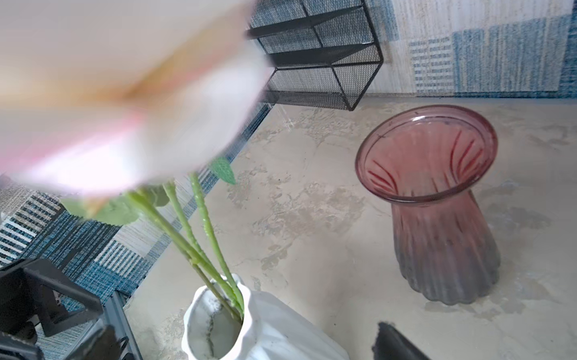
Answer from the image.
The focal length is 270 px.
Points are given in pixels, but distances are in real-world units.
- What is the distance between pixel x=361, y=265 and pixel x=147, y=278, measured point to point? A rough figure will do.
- Straight line: 0.54 metres.
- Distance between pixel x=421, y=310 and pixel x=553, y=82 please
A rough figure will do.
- About 0.38 metres, straight-line.
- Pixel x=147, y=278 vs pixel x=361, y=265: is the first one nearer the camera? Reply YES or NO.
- NO.
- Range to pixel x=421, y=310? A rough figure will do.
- I'd estimate 0.37 metres.
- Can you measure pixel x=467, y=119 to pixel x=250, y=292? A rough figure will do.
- Around 0.21 metres.
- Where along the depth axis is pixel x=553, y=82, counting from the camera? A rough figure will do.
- Somewhere near 0.48 metres.
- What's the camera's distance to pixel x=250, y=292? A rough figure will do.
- About 0.20 metres from the camera.
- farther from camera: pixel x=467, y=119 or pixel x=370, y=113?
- That's pixel x=370, y=113.
